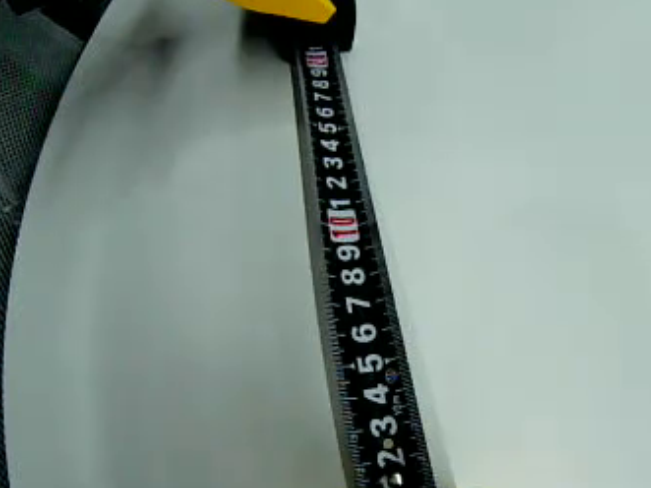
Determine the distance from pixel <541, 441> to pixel <492, 256>. (in centimeters) No need to be exact.
Answer: Approx. 7 centimeters
Judging by depth only, is pixel <541, 441> nearer to the viewer than pixel <441, 34>?
Answer: Yes
Range to pixel <295, 366>? (in centimeters) No need to be exact.
Answer: Approx. 14 centimeters
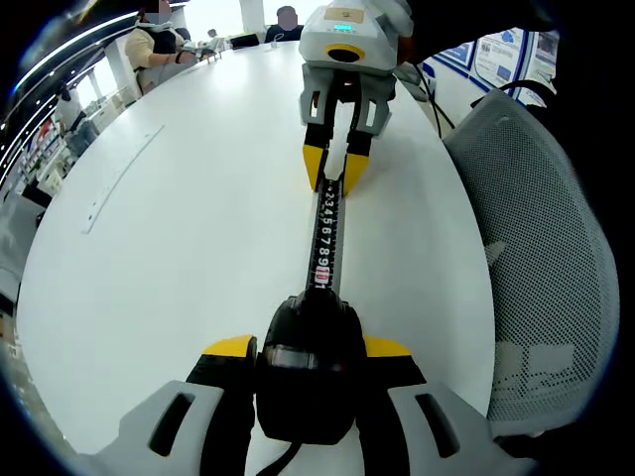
Determine the distance from pixel <272, 169> to pixel <271, 153>. (in centimeters) No need to be exact.
Answer: Approx. 3 centimeters
Judging by depth only, is pixel <391, 171> nearer to the viewer than pixel <195, 357>?
Answer: No
Range to pixel <271, 153>? (in centimeters) No need to be exact.
Answer: Approx. 26 centimeters
